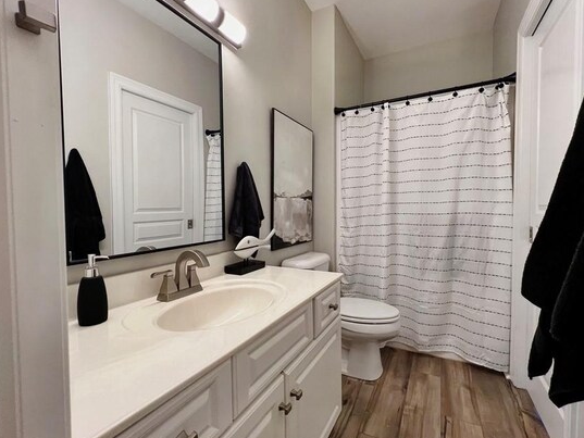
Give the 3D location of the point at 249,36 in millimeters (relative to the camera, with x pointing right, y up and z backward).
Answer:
(-227, 1007, -1584)

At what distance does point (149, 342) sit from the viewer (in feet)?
2.29

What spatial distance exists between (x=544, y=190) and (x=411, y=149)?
87cm

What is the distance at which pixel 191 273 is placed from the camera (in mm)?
1115

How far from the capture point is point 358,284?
221cm

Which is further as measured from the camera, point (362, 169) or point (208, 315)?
point (362, 169)

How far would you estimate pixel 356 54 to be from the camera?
8.68 feet

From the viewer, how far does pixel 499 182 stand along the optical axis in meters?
1.71

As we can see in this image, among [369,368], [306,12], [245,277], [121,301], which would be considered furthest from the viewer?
[306,12]

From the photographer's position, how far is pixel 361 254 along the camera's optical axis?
2.19 meters

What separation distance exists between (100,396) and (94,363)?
0.43 feet

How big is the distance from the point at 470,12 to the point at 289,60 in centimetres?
155

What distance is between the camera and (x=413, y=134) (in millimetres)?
2002

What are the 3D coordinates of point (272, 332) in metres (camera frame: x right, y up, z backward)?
(-0.05, -0.32, -0.82)

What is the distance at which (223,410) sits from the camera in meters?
0.66

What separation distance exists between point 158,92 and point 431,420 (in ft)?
6.49

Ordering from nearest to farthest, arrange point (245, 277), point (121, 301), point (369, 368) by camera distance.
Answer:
point (121, 301) < point (245, 277) < point (369, 368)

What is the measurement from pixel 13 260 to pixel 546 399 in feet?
6.41

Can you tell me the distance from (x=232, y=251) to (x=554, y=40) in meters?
1.81

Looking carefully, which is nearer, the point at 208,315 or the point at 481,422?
the point at 208,315

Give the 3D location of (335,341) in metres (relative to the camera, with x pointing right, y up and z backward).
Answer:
(0.20, -0.56, -1.28)

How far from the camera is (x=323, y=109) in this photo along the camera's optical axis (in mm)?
2246
